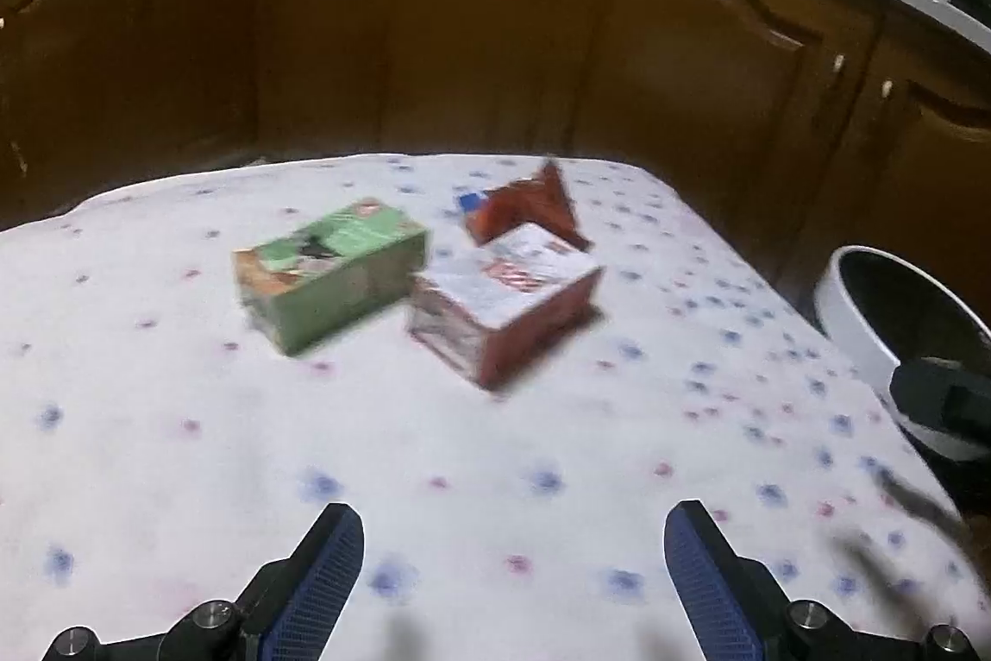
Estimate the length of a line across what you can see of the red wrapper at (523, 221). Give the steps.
Real span ≈ 5.9 cm
Edges: (475, 241), (572, 202)
Span in pixels = sqrt((572 - 475)^2 + (241 - 202)^2) = 105 px
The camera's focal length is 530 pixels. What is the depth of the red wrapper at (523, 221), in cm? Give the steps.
Depth = focal length * real span / span in pixels = 530 * 5.9 / 105 = 29.8 cm
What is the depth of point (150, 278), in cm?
24.3
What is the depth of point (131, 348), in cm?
20.7
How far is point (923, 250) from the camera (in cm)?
56.6
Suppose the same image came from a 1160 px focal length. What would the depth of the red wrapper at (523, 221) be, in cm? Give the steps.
Depth = focal length * real span / span in pixels = 1160 * 5.9 / 105 = 65.2 cm
